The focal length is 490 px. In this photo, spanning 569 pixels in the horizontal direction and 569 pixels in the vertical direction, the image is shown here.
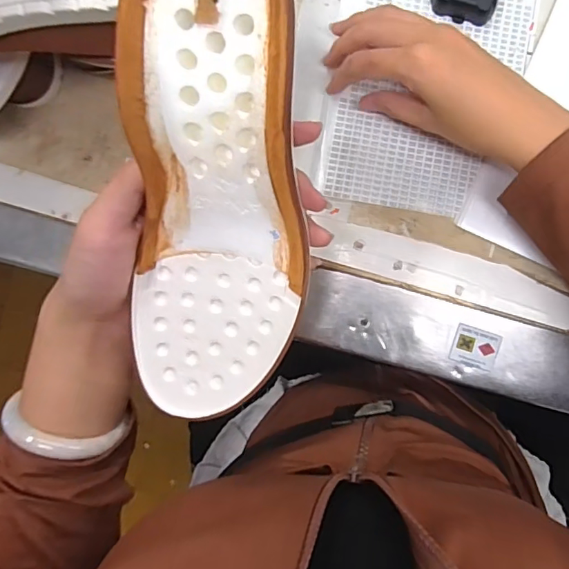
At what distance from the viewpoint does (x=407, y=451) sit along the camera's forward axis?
13.32 inches

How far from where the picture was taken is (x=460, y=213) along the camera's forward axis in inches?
14.15

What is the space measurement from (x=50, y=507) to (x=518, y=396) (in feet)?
1.10

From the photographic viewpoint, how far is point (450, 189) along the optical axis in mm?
360

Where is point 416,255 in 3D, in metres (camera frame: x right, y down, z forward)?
(0.104, -0.023, 0.369)

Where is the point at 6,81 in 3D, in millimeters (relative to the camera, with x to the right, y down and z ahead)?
(-174, -133, 346)

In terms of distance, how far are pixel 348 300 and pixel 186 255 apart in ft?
0.54

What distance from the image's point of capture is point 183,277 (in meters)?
0.29

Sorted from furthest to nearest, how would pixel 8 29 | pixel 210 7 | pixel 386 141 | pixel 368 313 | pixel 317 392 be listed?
pixel 317 392 > pixel 368 313 > pixel 386 141 > pixel 8 29 > pixel 210 7

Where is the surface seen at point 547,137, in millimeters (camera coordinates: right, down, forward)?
(158, -89, 267)

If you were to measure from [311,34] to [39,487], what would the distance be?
35.5cm

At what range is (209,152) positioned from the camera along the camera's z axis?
23.5cm

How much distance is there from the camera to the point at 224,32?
0.20m

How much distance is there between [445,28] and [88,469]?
353mm

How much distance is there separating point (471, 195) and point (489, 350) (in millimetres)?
129

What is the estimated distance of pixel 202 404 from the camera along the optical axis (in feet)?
1.01

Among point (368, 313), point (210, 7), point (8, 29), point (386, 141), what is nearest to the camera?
point (210, 7)

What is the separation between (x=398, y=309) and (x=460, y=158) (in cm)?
13.2

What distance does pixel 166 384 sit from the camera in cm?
31.0

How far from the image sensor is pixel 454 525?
0.735 ft

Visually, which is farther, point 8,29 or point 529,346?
point 529,346

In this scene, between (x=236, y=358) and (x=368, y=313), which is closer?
(x=236, y=358)

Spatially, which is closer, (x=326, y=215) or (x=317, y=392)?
(x=326, y=215)
